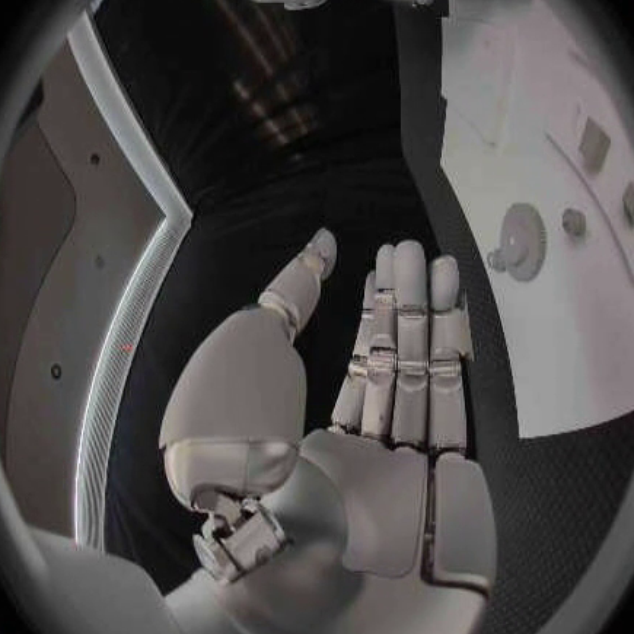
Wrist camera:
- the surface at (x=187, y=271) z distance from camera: 116 cm
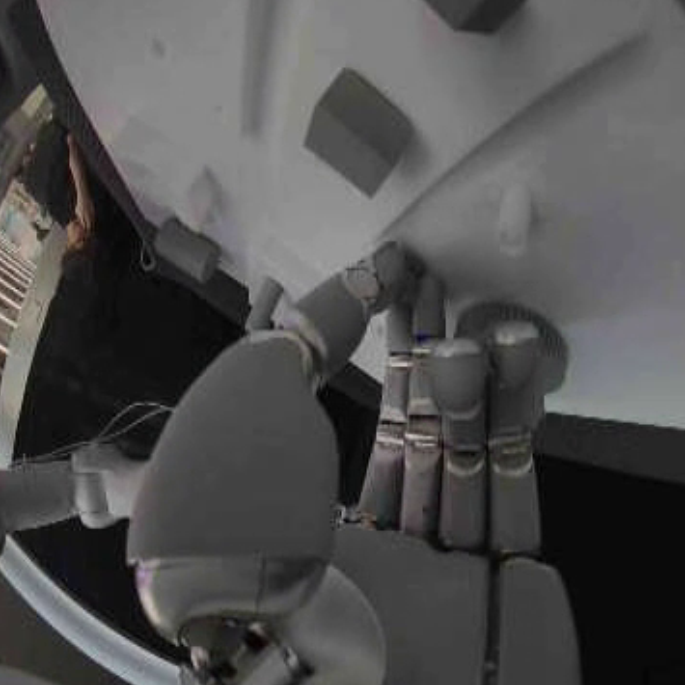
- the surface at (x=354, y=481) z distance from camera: 108 cm
